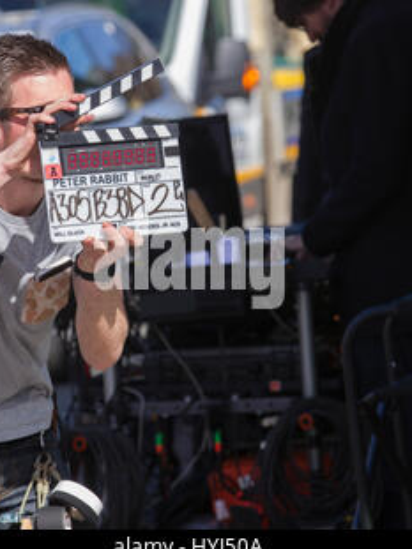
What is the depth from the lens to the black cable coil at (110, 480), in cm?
953.5
